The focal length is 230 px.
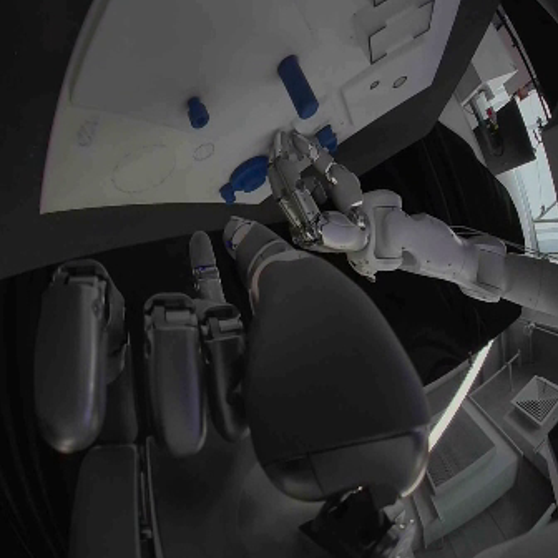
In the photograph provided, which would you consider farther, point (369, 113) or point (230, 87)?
point (369, 113)

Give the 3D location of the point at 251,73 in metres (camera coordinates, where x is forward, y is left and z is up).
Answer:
(0.130, 0.017, 0.114)

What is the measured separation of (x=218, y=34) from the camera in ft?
0.297

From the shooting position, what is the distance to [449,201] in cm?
121.3

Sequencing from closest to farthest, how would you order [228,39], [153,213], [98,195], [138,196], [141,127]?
[228,39] < [141,127] < [98,195] < [138,196] < [153,213]

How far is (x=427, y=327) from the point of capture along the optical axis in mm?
1139

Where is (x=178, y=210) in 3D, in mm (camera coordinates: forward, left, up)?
(296, 144, 80)

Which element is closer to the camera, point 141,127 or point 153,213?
point 141,127

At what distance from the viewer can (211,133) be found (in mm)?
169

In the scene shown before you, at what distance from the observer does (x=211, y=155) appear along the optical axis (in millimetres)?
220

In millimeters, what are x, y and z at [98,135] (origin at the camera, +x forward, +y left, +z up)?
(109, 121, 79)

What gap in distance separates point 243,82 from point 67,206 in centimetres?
17.4

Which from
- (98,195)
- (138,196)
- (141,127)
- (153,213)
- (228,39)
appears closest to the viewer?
(228,39)

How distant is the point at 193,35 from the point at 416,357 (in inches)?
57.04

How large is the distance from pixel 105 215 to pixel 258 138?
0.605 feet

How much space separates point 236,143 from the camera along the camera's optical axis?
0.736 feet

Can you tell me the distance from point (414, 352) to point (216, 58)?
4.603 feet

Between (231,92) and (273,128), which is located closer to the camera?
(231,92)

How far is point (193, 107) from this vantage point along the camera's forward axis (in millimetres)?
123

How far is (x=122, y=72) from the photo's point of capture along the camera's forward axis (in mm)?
76

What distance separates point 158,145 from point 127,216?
108 mm

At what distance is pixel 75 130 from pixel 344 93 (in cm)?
25.9

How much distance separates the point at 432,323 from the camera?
1.140m
